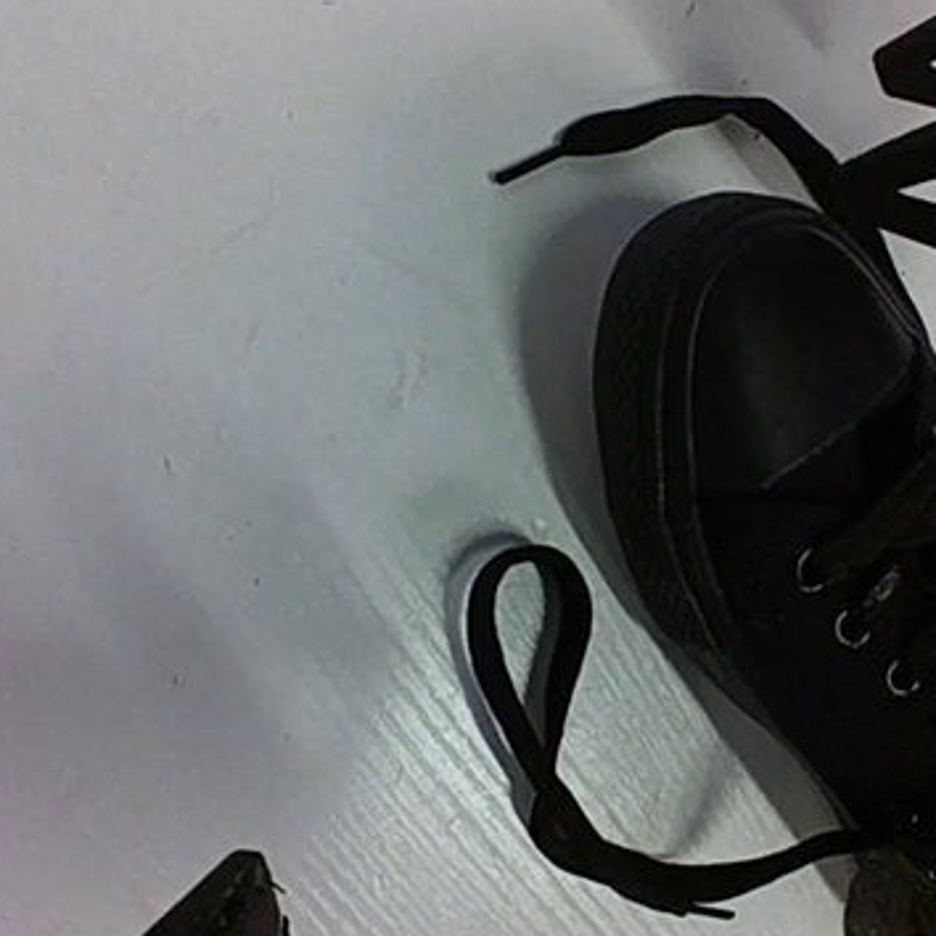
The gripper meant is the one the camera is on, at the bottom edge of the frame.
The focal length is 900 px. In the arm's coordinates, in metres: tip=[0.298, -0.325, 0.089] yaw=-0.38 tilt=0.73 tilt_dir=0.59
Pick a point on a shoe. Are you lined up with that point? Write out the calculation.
Shoe: pixel (818, 540)
Where the gripper would land if it went straight down: (386, 752)
Gap right in the image ≈ 0.069 m
Gap up in the image ≈ 0.041 m
Image right, in the arm's axes = (cos(yaw), sin(yaw)) = (cos(-0.38), sin(-0.38)) = (0.929, -0.371)
Image up, in the arm's axes = (-sin(yaw), cos(yaw)) = (0.371, 0.929)
Move = gap right × image right + gap up × image up = 0.069 × (0.929, -0.371) + 0.041 × (0.371, 0.929) = (0.079, 0.012) m
Goal = tip + move = (0.298, -0.325) + (0.079, 0.012) = (0.377, -0.313) m
Distance to move = √(0.079² + 0.012²) = 0.080 m
Lined up (within 0.02 m)? 0.080 ≥ 0.02, so no
